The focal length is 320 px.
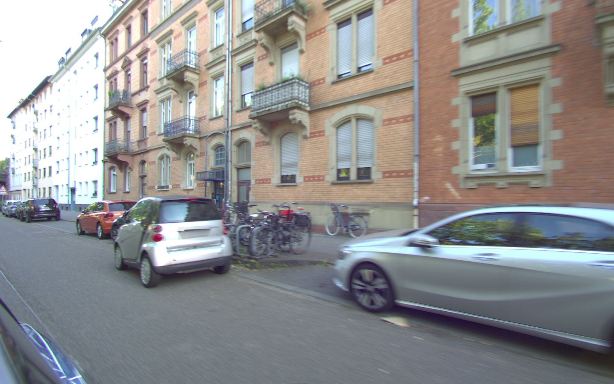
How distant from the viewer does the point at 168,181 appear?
20.9 metres

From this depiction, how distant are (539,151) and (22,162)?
72618 millimetres

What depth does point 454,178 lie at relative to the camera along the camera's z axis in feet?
28.9

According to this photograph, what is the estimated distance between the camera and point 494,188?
26.7 ft

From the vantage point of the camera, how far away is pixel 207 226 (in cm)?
584

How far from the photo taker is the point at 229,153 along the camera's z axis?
1573 cm

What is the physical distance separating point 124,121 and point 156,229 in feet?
79.3

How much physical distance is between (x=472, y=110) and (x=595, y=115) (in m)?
2.58

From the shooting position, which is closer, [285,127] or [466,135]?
[466,135]

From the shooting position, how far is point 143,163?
23404 millimetres

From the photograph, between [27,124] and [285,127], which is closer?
[285,127]

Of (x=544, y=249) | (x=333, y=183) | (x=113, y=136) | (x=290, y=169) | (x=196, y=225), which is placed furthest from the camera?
(x=113, y=136)

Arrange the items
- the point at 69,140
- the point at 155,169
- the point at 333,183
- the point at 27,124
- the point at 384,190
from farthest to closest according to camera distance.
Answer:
the point at 27,124
the point at 69,140
the point at 155,169
the point at 333,183
the point at 384,190

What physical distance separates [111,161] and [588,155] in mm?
27999

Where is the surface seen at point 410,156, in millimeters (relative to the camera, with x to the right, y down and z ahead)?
(3288, -1028, 9676)

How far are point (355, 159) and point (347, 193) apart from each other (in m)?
1.18

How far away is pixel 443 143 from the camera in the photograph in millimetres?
9020

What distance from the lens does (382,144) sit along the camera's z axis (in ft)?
33.8

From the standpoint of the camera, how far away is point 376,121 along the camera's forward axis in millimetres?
10477

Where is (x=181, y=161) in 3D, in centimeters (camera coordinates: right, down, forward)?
(-725, -171, 1915)

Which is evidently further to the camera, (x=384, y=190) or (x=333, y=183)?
(x=333, y=183)

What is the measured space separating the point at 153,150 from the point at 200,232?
18.3 meters

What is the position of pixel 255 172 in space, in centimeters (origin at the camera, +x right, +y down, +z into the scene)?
(-211, -84, 1447)
